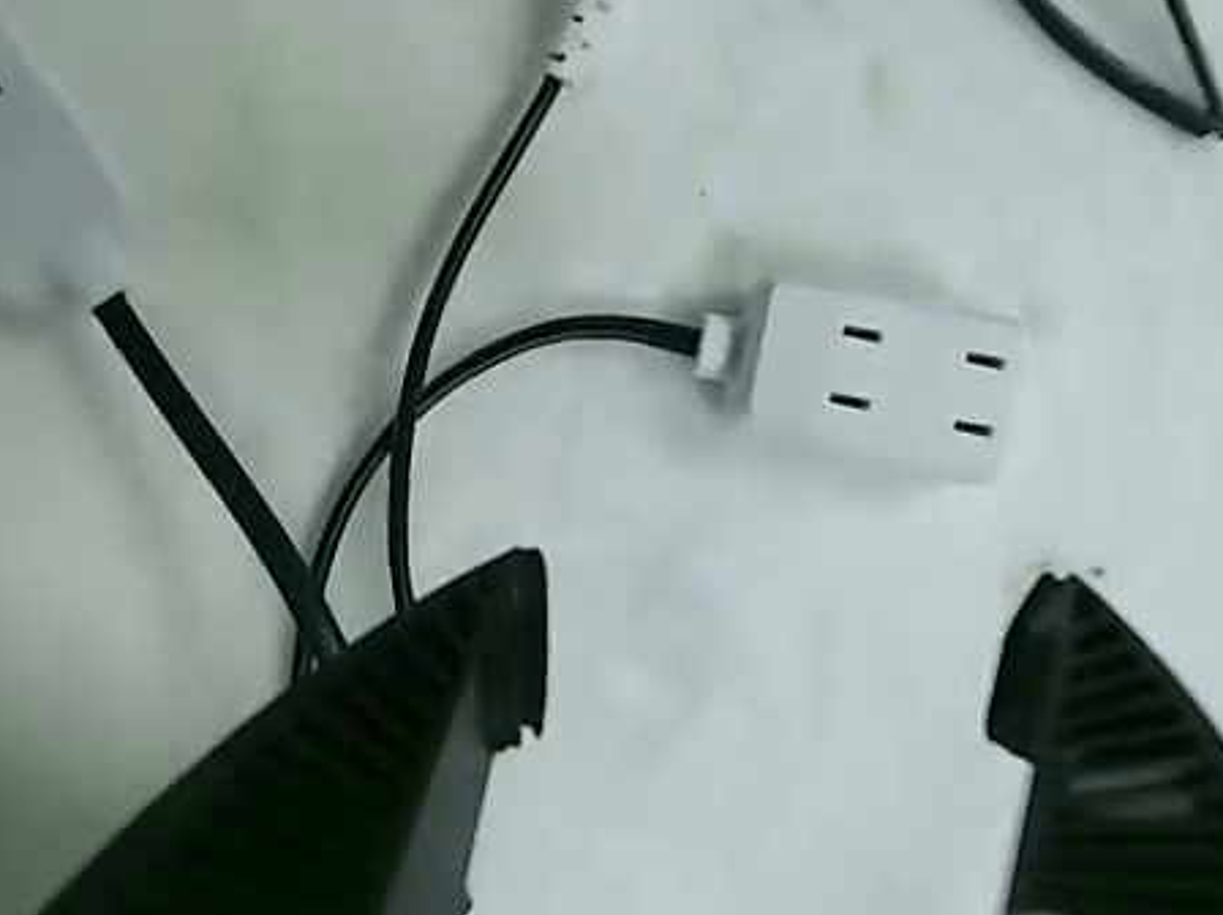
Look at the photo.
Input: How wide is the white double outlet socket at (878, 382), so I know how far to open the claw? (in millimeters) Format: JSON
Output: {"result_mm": 28}
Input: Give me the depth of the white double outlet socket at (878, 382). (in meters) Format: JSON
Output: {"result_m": 0.207}
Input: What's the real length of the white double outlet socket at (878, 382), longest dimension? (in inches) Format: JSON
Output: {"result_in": 2.1}
